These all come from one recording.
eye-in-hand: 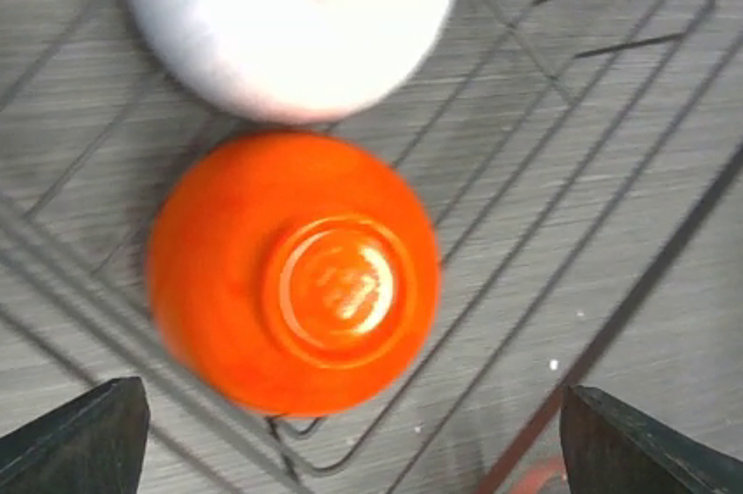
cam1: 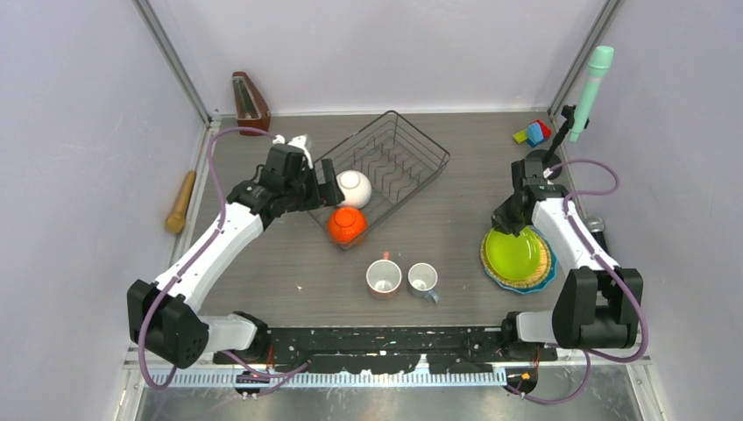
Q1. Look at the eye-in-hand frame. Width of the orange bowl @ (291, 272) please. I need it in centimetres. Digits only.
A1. 10.3

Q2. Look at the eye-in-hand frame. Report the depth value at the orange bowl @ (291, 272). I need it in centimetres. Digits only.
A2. 23.8

